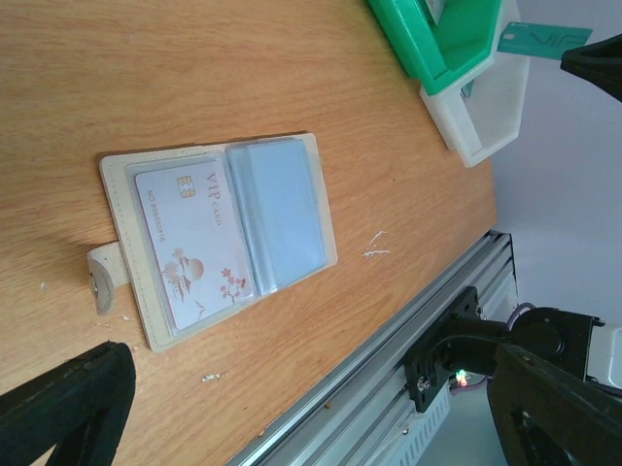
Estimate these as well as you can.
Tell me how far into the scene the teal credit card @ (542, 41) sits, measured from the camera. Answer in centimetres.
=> 41.5cm
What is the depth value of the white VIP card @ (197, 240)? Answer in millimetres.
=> 215mm
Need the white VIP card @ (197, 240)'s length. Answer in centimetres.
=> 8.5cm
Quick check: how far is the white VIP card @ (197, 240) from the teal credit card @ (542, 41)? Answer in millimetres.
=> 434mm
